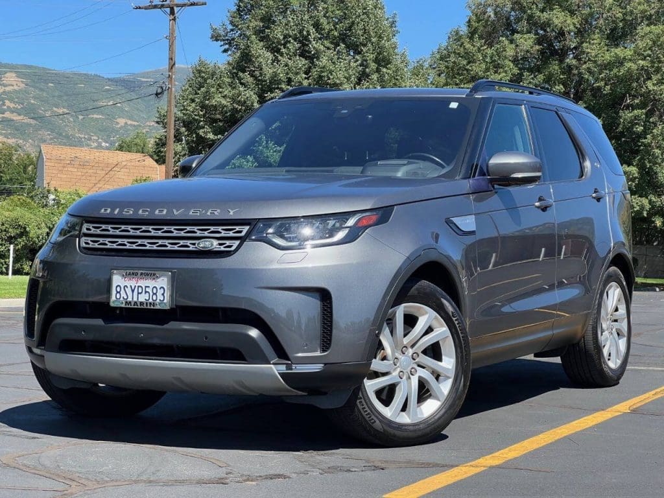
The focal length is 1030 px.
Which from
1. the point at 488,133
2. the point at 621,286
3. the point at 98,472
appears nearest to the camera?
the point at 98,472

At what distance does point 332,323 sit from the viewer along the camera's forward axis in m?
4.63

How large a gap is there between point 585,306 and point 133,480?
367cm

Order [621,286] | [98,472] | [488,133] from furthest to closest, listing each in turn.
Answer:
[621,286] → [488,133] → [98,472]

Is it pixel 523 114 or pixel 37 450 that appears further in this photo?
pixel 523 114

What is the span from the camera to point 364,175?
5.62 metres

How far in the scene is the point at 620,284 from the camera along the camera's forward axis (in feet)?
24.7

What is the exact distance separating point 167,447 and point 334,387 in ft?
3.08

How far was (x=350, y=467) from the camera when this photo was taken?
4.62 m

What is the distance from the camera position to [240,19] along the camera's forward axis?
46125 mm

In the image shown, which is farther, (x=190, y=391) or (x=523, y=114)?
(x=523, y=114)

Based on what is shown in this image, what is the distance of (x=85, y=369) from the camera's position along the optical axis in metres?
4.89

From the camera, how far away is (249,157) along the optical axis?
20.6 feet

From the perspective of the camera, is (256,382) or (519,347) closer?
(256,382)

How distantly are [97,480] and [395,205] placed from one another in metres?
1.88

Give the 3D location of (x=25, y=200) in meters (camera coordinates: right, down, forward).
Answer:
(-9.97, -1.59, 33.47)

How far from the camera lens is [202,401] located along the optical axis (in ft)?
21.2

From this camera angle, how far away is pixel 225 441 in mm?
5188

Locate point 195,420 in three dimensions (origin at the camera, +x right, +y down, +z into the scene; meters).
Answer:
(-0.77, 0.97, 5.80)

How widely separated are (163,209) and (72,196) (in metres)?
40.5

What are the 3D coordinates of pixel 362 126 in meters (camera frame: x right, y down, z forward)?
(0.18, -0.74, 6.17)

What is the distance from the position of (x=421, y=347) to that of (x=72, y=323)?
170cm

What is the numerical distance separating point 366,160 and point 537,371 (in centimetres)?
320
